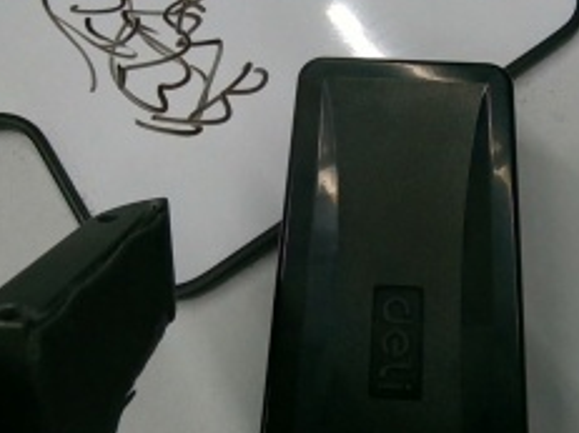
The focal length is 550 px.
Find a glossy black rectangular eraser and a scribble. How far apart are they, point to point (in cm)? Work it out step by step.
Glossy black rectangular eraser: at (394, 399), depth ≈ 9.9 cm
Scribble: at (124, 33), depth ≈ 16.7 cm
Gap across the image ≈ 11.6 cm
Depth gap = 16.7 - 9.9 = 6.8 cm
Total distance = sqrt(gap across the image^2 + depth gap^2) = sqrt(11.6^2 + 6.8^2) = 13.4 cm
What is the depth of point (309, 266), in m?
0.109
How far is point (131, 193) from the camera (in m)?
0.146
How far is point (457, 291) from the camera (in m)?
0.106
